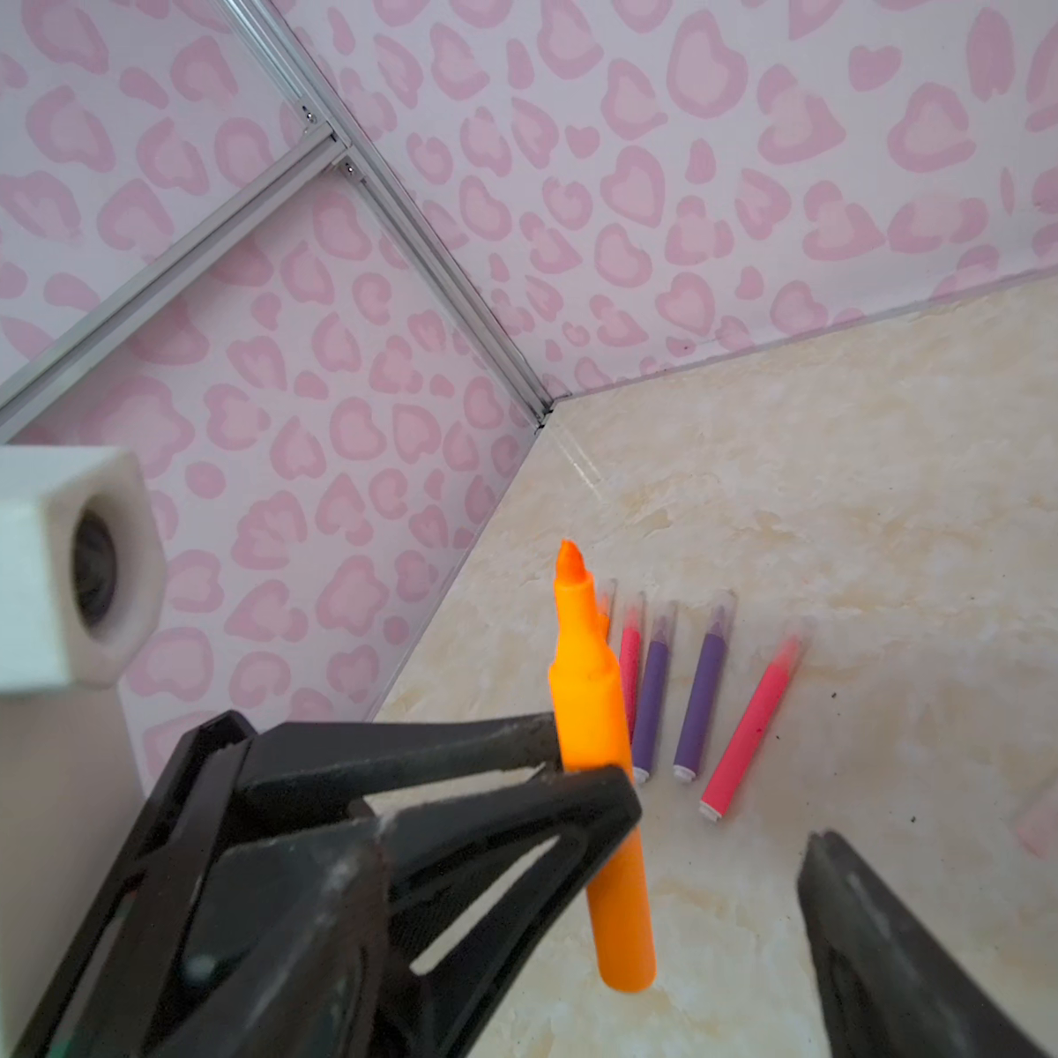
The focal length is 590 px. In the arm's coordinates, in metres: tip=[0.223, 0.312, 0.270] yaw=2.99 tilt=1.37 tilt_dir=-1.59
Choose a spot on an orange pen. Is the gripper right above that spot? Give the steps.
Orange pen: pixel (586, 692)
Going straight down, the gripper lands: below the picture
Error right in the picture ~ -0.001 m
Error up in the picture ~ 0.032 m
Picture right, in the arm's axes = (cos(yaw), sin(yaw)) = (cos(2.99), sin(2.99)) = (-0.989, 0.151)
Picture up, in the arm's axes = (-sin(yaw), cos(yaw)) = (-0.151, -0.989)
Move = error right * picture right + error up * picture up = -0.001 * (-0.989, 0.151) + 0.032 * (-0.151, -0.989) = (-0.004, -0.032) m
Target = tip + move = (0.223, 0.312) + (-0.004, -0.032) = (0.219, 0.280) m
Length of the move = sqrt((-0.004)**2 + (-0.032)**2) = 0.032 m
Lined up (within 0.02 m)? 0.032 >= 0.02, so no
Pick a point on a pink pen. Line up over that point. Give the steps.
Pink pen: pixel (750, 733)
Going straight down, the gripper lands: below the picture
Error right in the picture ~ -0.041 m
Error up in the picture ~ 0.164 m
Picture right, in the arm's axes = (cos(yaw), sin(yaw)) = (cos(2.99), sin(2.99)) = (-0.989, 0.151)
Picture up, in the arm's axes = (-sin(yaw), cos(yaw)) = (-0.151, -0.989)
Move = error right * picture right + error up * picture up = -0.041 * (-0.989, 0.151) + 0.164 * (-0.151, -0.989) = (0.016, -0.168) m
Target = tip + move = (0.223, 0.312) + (0.016, -0.168) = (0.239, 0.144) m
Length of the move = sqrt(0.016**2 + (-0.168)**2) = 0.169 m
Lined up before the move (within 0.02 m)? 0.169 >= 0.02, so no
